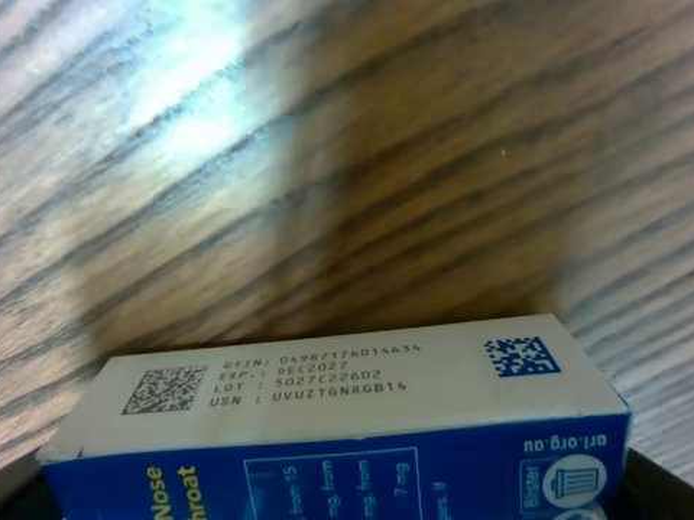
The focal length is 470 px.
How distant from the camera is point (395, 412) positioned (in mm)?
64

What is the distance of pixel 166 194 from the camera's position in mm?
77

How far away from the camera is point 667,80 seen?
71 millimetres

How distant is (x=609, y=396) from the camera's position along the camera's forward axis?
0.06m

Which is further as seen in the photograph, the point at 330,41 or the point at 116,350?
the point at 116,350

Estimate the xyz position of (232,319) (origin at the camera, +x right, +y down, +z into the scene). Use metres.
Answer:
(-0.021, 0.011, 0.086)

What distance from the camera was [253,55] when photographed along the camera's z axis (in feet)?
0.22

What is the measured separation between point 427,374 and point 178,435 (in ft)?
0.12

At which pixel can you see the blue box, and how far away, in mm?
(339,419), 64 mm

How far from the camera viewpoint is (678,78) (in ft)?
0.23

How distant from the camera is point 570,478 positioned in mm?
64

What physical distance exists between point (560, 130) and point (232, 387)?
0.07 meters

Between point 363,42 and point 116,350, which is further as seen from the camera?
point 116,350

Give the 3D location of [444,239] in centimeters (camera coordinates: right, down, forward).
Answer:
(1.7, -0.4, 8.1)

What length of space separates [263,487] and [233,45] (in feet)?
0.21

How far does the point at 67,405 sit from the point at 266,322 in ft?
0.15

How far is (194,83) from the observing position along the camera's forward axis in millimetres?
70
